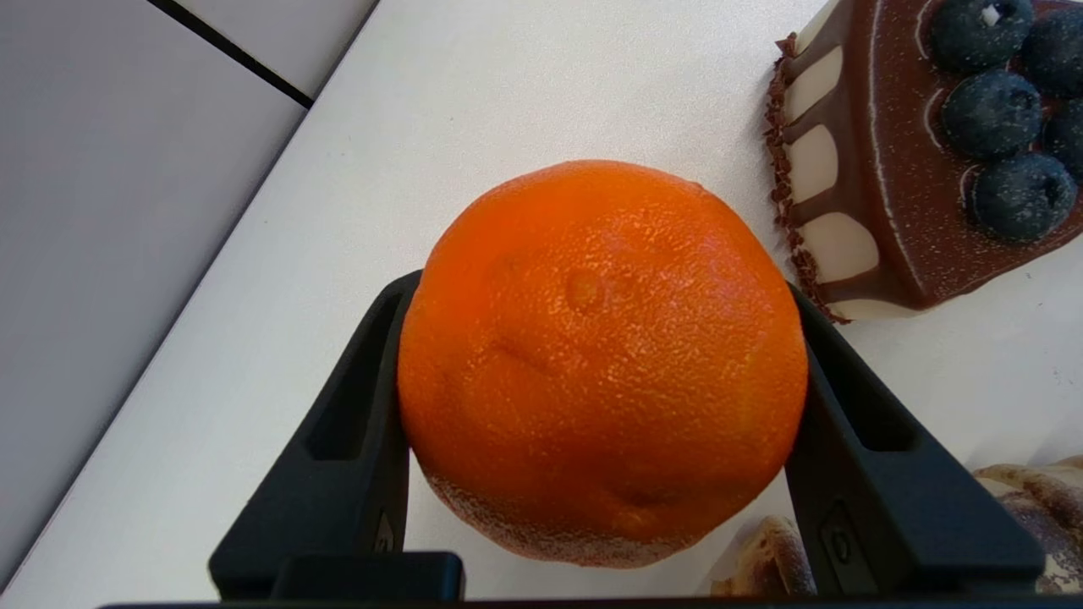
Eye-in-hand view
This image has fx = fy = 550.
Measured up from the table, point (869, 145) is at 2 in.
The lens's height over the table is 6 in.
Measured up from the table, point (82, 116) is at 2 in.
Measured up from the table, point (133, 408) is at 0 in.
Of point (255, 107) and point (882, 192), point (255, 107) is lower.
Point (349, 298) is 0 in above the table.
